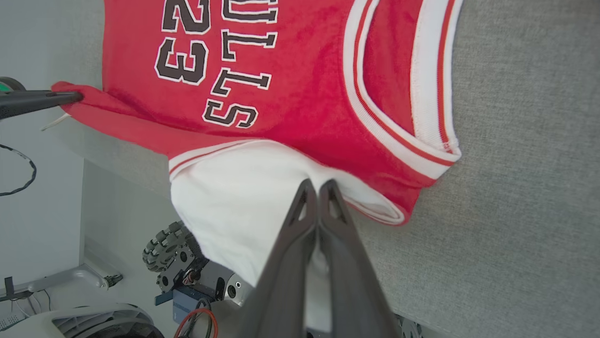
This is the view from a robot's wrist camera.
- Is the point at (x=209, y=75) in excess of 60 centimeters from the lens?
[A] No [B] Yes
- A
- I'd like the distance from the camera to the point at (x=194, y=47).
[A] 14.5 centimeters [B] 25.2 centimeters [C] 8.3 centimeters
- B
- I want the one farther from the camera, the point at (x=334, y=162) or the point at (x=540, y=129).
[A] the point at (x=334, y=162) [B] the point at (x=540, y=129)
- A
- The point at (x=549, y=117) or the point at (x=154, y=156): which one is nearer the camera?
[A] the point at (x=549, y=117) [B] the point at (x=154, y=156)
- A
